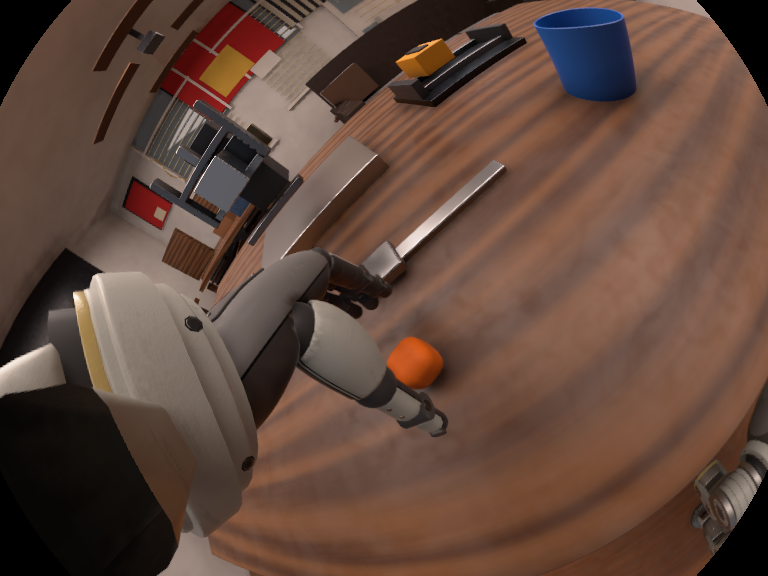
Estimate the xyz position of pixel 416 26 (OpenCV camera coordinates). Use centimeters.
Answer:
(31.7, -254.7, 154.5)

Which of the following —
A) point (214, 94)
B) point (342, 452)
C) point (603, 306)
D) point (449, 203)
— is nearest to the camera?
point (603, 306)

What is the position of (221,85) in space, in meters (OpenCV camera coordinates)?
(-1.989, -2.479, 1.979)

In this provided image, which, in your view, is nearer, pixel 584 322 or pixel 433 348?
pixel 584 322

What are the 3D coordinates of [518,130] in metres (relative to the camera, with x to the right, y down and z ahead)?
(0.139, -0.163, 0.204)

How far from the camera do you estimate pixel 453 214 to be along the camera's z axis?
21.0cm

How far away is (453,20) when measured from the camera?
1526mm

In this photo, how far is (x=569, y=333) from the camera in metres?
0.118

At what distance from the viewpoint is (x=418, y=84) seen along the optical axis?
32.7 centimetres

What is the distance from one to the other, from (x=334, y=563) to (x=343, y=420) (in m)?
0.147

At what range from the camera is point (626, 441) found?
0.070 meters

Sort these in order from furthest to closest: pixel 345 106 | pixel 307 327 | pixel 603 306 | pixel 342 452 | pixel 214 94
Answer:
pixel 214 94 → pixel 345 106 → pixel 342 452 → pixel 603 306 → pixel 307 327

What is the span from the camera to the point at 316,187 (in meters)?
0.415

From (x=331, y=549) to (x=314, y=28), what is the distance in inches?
154.95

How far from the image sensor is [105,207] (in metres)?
2.030

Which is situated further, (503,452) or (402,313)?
(402,313)

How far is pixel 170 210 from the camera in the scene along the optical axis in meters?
2.762

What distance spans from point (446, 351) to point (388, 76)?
2.708 meters

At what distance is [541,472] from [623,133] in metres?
0.264

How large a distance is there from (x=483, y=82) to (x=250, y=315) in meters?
0.439

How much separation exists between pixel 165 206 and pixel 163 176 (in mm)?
455

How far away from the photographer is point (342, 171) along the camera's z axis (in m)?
0.367

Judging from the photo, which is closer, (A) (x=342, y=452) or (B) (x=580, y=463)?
(B) (x=580, y=463)
